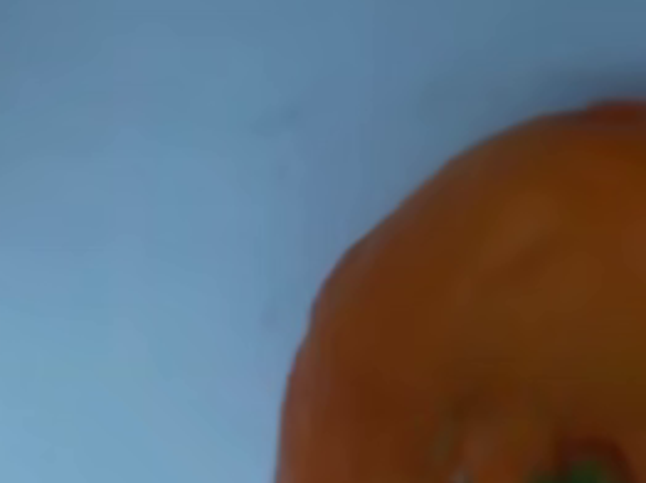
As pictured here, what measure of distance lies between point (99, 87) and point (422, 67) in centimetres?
4.7

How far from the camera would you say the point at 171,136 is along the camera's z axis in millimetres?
214

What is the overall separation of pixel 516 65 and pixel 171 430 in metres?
0.07

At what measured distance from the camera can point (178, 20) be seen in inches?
8.40

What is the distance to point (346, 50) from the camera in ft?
0.69

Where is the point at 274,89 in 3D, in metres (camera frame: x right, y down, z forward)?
(-0.007, -0.022, 0.211)

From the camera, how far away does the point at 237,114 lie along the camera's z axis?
0.21 metres

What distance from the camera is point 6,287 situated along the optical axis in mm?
219

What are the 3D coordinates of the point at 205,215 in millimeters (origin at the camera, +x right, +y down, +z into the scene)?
(-17, -4, 213)

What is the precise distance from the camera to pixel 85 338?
21.7 cm

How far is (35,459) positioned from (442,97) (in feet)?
0.26

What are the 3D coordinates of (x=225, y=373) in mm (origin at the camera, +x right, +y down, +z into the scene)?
(-14, 19, 213)

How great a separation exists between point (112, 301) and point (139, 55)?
0.04 metres

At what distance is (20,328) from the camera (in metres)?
0.22

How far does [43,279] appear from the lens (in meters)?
0.22

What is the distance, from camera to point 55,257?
21.8 centimetres
